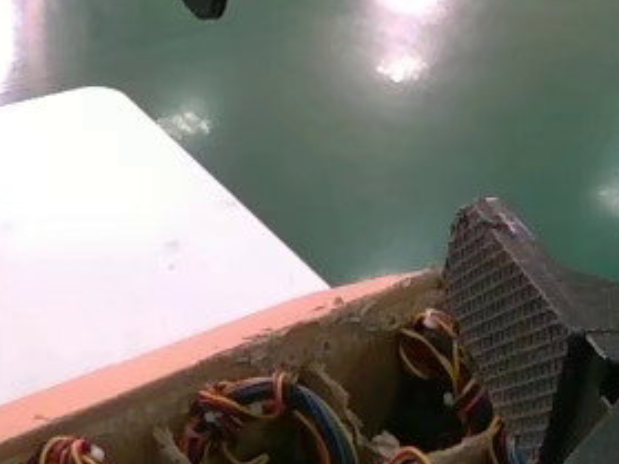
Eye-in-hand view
- Give me the range from the camera to the surface at (47, 158).
- 103.5 centimetres
- Is the surface at (444, 434) set back farther from the camera than the surface at (120, 154)?
- nope
- Which is at less depth: the surface at (123, 323) or the surface at (107, 416)?
- the surface at (107, 416)
